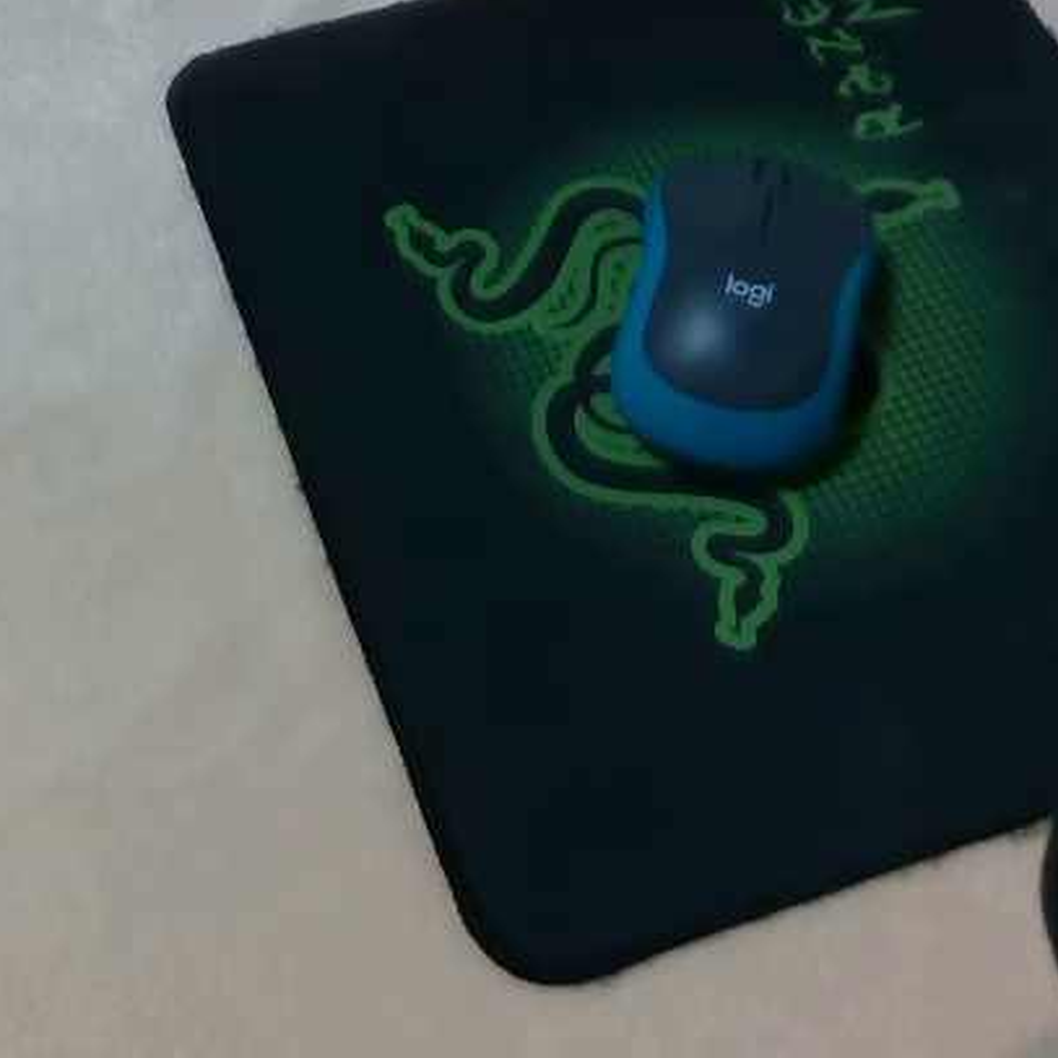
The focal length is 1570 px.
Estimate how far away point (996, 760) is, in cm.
10.9
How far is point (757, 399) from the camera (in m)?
0.37
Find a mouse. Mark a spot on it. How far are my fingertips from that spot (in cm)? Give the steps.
Where the fingertips would meet: pixel (377, 826), depth ≈ 12.4 cm
Mouse: pixel (744, 310), depth ≈ 36.8 cm
Forward = object depth - fingertip depth = 36.8 - 12.4 = 24.4 cm
Right of the fingertips ≈ 9.2 cm
Down from the fingertips ≈ -6.1 cm
Distance = sqrt(forward^2 + right^2 + down^2) = sqrt(24.4^2 + 9.2^2 + (-6.1)^2) = 26.8 cm
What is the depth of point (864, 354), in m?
0.40
